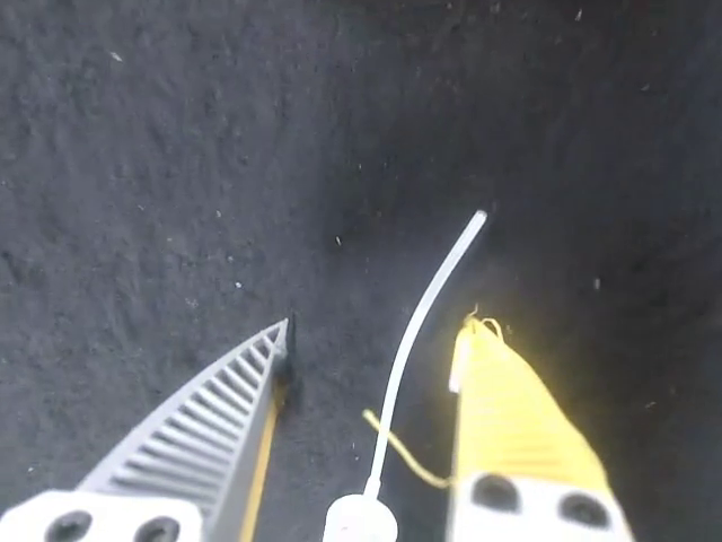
Q1. Let me know the depth of the point at x=562, y=297. In metres, please.
A1. about 0.159 meters

Q2. Estimate the camera's range to the point at x=96, y=320. In metres, please.
A2. about 0.161 meters

Q3. In this picture, how far from the camera is the point at x=388, y=365? In metres, please.
A3. about 0.165 meters

